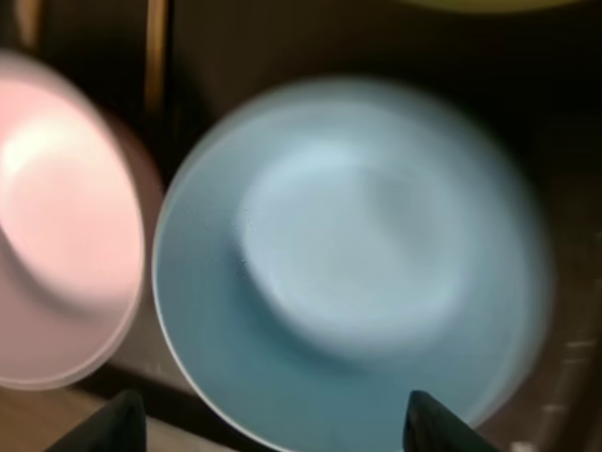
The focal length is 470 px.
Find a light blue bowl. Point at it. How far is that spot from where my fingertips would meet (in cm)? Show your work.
Where the fingertips would meet: at (268, 432), depth ≈ 9.5 cm
Light blue bowl: at (352, 269), depth ≈ 19.7 cm
Forward = object depth − fingertip depth = 19.7 − 9.5 = 10.2 cm
Right of the fingertips ≈ 3.5 cm
Down from the fingertips ≈ -3.0 cm
Distance = √(forward² + right² + down²) = √(10.2² + 3.5² + (-3.0)²) = 11.2 cm
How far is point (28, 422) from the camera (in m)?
0.260
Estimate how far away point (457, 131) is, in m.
0.181
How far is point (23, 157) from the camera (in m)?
0.207
